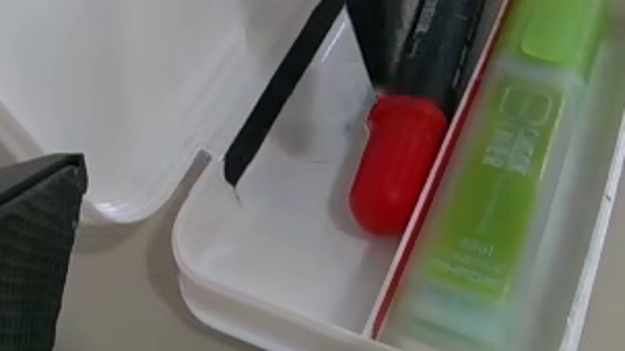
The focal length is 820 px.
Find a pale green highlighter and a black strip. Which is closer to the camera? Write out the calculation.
Pale green highlighter: pixel (461, 302), depth: about 16.8 cm
Black strip: pixel (318, 25), depth: about 23.3 cm
Depths: 16.8 < 23.3
Closer: pale green highlighter
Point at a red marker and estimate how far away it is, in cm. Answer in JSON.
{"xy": [409, 118], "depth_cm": 19.8}
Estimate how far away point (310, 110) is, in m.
0.22
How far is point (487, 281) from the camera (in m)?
0.17
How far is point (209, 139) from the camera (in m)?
0.20
